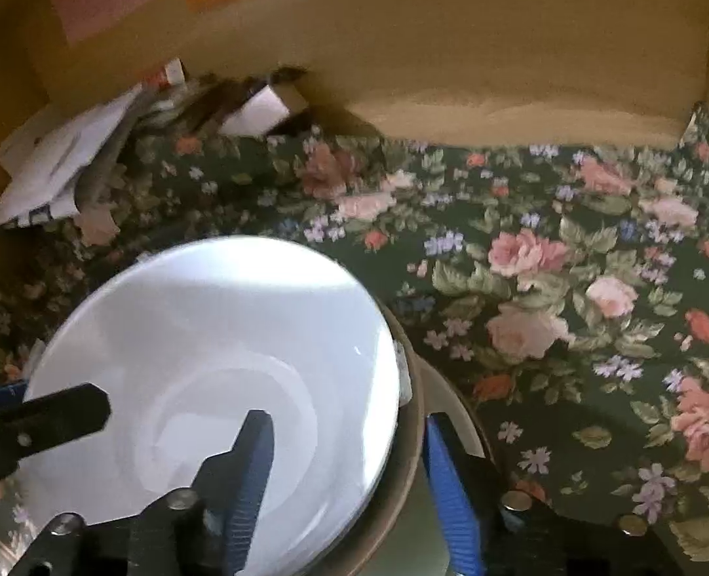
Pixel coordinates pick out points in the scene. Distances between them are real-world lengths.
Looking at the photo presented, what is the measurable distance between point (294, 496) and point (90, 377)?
0.103 m

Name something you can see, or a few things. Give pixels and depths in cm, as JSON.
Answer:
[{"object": "floral cloth", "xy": [616, 317], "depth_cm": 21.2}, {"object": "brown-rimmed bowl", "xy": [386, 504], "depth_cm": 9.5}, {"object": "white bowl", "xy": [222, 363], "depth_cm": 17.0}]

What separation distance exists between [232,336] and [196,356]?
2.0cm

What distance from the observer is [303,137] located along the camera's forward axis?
0.348 metres

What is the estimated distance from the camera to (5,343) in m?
0.289

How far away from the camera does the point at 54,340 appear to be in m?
0.140

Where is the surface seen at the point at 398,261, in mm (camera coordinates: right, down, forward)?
(31, -19, 285)

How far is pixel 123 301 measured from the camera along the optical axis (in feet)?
0.529

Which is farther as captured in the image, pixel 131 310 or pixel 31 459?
pixel 131 310

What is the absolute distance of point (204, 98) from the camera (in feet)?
1.138

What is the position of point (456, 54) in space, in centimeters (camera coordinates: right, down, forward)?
(9.7, -22.4, 33.2)

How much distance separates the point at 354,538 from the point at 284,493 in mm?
49

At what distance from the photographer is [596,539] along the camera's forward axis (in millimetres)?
60

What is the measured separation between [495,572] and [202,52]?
47.2 centimetres

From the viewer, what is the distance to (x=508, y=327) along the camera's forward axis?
0.224 m

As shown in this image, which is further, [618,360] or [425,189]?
[425,189]

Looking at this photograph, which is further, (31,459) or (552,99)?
(552,99)

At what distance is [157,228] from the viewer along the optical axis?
1.214 ft
